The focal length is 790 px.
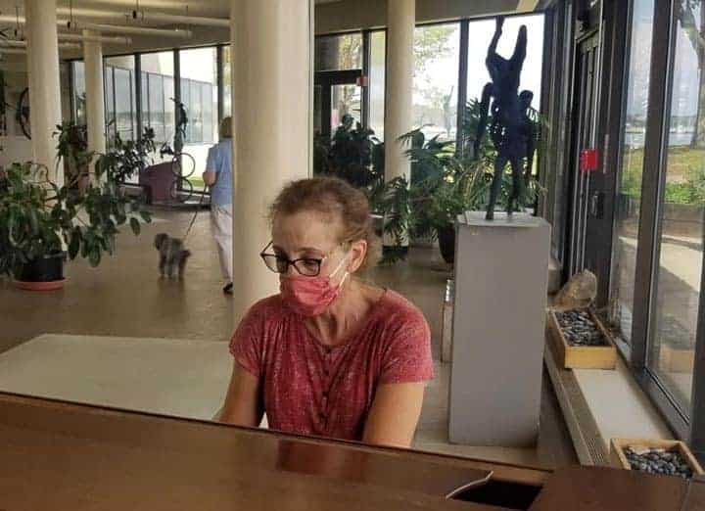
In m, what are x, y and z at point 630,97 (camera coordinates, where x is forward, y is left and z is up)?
(4.94, -1.74, 0.99)

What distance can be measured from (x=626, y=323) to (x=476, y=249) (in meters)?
1.51

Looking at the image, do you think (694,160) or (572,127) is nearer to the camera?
(694,160)

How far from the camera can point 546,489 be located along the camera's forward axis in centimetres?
98

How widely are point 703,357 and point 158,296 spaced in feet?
16.1

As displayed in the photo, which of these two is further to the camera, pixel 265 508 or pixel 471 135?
pixel 471 135

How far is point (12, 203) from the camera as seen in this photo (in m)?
5.83

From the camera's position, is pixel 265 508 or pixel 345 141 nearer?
pixel 265 508

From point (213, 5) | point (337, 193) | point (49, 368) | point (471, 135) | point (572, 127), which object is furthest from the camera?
point (213, 5)

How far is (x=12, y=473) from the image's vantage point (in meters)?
1.04

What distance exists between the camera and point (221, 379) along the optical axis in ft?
14.4

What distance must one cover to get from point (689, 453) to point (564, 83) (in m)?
5.88

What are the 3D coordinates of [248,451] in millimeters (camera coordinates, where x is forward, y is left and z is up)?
(1107, 147, -277)

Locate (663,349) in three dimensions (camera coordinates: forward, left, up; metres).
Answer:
(3.87, -1.53, -0.47)

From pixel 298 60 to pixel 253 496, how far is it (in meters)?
2.96

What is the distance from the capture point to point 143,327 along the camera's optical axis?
5.74m

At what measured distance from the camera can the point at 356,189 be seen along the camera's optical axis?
5.86ft

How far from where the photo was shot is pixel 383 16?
35.8 feet

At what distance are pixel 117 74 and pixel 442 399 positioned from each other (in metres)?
14.1

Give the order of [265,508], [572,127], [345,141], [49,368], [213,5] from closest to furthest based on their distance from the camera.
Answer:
1. [265,508]
2. [49,368]
3. [572,127]
4. [345,141]
5. [213,5]

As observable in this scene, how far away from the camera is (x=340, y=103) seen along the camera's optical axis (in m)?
11.7

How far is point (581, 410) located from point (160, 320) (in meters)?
3.36

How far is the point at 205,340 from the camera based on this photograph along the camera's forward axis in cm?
541
